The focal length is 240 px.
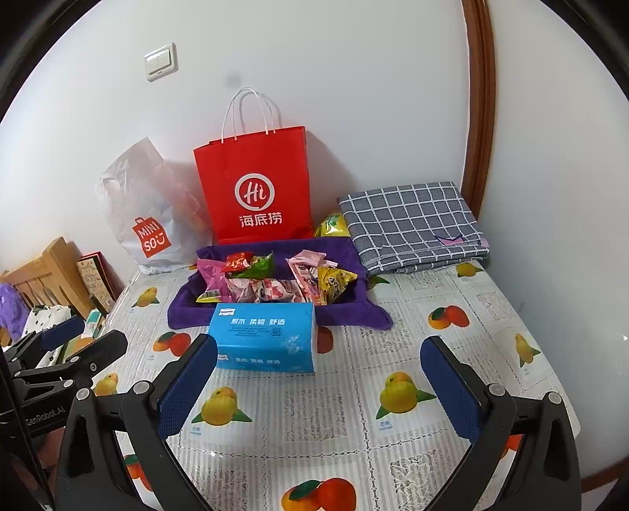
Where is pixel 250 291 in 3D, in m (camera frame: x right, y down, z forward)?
(-0.114, 0.040, 0.390)

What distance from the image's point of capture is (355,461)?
0.214m

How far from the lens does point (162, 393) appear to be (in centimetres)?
6.1

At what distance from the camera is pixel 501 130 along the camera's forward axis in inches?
16.32

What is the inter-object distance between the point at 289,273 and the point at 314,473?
0.375 metres

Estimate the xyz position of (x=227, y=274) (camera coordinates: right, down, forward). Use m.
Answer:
(-0.167, 0.013, 0.417)

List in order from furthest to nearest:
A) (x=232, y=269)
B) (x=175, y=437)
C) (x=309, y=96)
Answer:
(x=309, y=96), (x=232, y=269), (x=175, y=437)

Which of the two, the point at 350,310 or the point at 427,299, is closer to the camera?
the point at 350,310

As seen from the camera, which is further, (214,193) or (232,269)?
(214,193)

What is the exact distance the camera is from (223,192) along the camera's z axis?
0.468 m

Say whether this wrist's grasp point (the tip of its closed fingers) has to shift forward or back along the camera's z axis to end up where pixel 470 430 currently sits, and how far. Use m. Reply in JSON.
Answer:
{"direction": "back", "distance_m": 0.074}

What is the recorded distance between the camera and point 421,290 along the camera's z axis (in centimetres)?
43.8

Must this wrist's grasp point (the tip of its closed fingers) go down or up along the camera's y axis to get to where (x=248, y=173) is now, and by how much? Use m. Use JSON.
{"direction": "up", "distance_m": 0.226}

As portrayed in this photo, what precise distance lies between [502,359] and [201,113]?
0.782 meters

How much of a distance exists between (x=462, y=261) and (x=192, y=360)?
0.565 m

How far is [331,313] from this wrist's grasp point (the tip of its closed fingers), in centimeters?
25.1

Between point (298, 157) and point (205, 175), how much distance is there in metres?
0.197

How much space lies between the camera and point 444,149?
54.3 cm

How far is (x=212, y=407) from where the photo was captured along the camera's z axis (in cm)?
27.4

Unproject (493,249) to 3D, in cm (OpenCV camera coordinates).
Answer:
(50.5, -5.2, 56.8)

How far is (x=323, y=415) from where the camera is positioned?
0.879 ft

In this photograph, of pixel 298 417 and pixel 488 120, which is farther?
pixel 488 120

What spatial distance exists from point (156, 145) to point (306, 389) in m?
0.649

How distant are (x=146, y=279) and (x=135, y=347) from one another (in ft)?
0.759

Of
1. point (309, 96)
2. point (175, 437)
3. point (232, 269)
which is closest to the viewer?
point (175, 437)

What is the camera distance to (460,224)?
1.774 feet

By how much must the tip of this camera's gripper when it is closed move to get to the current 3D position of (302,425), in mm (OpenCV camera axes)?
(-22, 161, 127)
